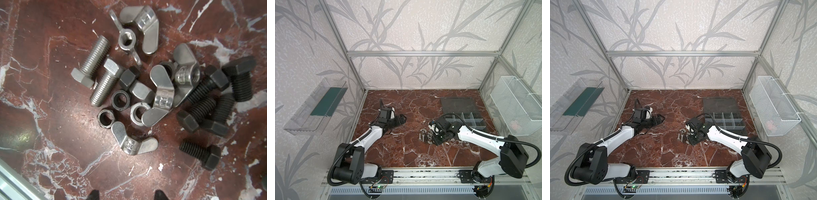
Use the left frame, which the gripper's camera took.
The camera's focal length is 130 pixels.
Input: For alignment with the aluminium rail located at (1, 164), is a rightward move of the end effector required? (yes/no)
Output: no
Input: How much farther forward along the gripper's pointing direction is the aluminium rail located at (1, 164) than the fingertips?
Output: 9.9 cm
